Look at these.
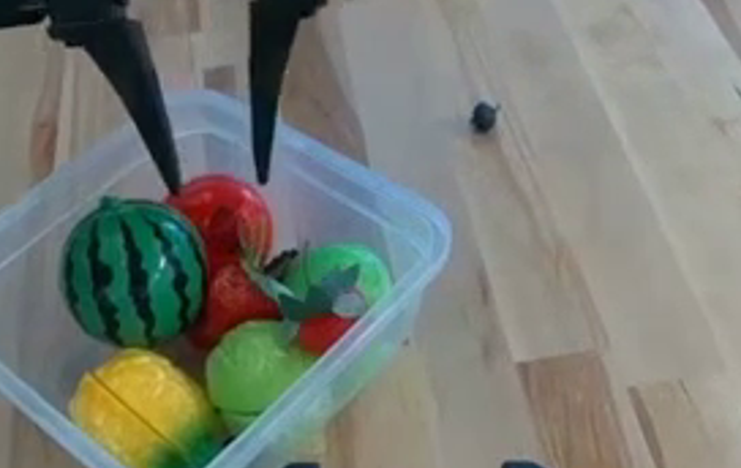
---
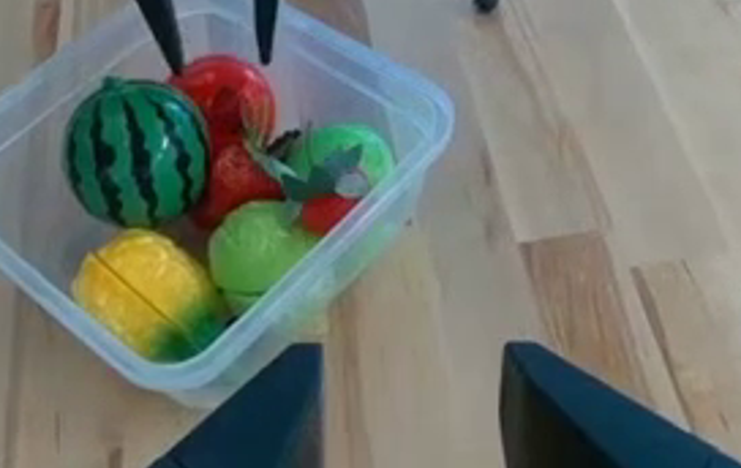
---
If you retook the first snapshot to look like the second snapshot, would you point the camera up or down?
down

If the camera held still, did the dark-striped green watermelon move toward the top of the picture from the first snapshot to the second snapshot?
yes

